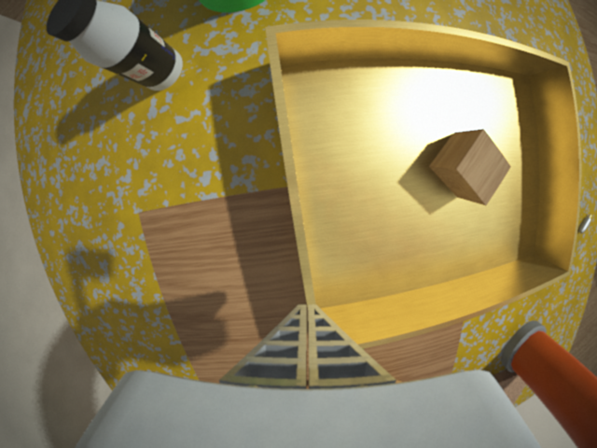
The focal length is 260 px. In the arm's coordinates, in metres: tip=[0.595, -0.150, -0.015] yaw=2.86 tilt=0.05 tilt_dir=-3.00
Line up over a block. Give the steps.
Block: pixel (471, 165)
Going straight down, the gripper lands at: (305, 289)
Offset right in the picture ≈ 0.131 m
Offset up in the picture ≈ 0.087 m
Picture right, in the arm's axes = (cos(yaw), sin(yaw)) = (cos(2.86), sin(2.86)) = (-0.961, 0.278)
Picture up, in the arm's axes = (-sin(yaw), cos(yaw)) = (-0.278, -0.961)
Move = offset right × picture right + offset up × picture up = 0.131 × (-0.961, 0.278) + 0.087 × (-0.278, -0.961) = (-0.150, -0.047) m
Target = tip + move = (0.595, -0.150) + (-0.150, -0.047) = (0.445, -0.197) m
Distance to move = √((-0.150)² + (-0.047)²) = 0.157 m
Already lined up (within 0.02 m)? 0.157 ≥ 0.02, so no
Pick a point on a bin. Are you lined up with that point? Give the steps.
Bin: pixel (385, 184)
Going straight down, the gripper lands at: (305, 289)
Offset right in the picture ≈ 0.073 m
Offset up in the picture ≈ 0.065 m
Picture right, in the arm's axes = (cos(yaw), sin(yaw)) = (cos(2.86), sin(2.86)) = (-0.961, 0.278)
Picture up, in the arm's axes = (-sin(yaw), cos(yaw)) = (-0.278, -0.961)
Move = offset right × picture right + offset up × picture up = 0.073 × (-0.961, 0.278) + 0.065 × (-0.278, -0.961) = (-0.088, -0.042) m
Target = tip + move = (0.595, -0.150) + (-0.088, -0.042) = (0.507, -0.192) m
Distance to move = √((-0.088)² + (-0.042)²) = 0.098 m
Lined up (within 0.02 m)? 0.098 ≥ 0.02, so no
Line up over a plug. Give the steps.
Plug: pixel (585, 224)
Going straight down, the gripper lands at: (305, 289)
Offset right in the picture ≈ 0.431 m
Offset up in the picture ≈ 0.026 m
Picture right, in the arm's axes = (cos(yaw), sin(yaw)) = (cos(2.86), sin(2.86)) = (-0.961, 0.278)
Picture up, in the arm's axes = (-sin(yaw), cos(yaw)) = (-0.278, -0.961)
Move = offset right × picture right + offset up × picture up = 0.431 × (-0.961, 0.278) + 0.026 × (-0.278, -0.961) = (-0.421, 0.095) m
Target = tip + move = (0.595, -0.150) + (-0.421, 0.095) = (0.174, -0.055) m
Distance to move = √((-0.421)² + 0.095²) = 0.432 m
Already lined up (within 0.02 m)? 0.432 ≥ 0.02, so no
